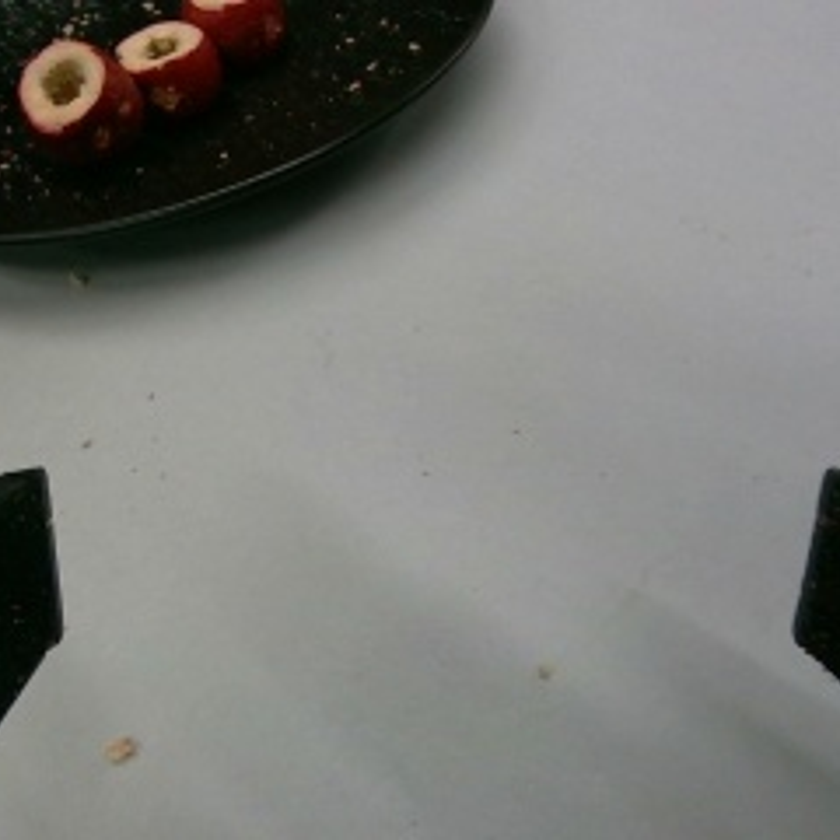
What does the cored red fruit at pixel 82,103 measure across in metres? Around 0.028 metres across.
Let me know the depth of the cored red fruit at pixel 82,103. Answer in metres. Somewhere near 0.189 metres.
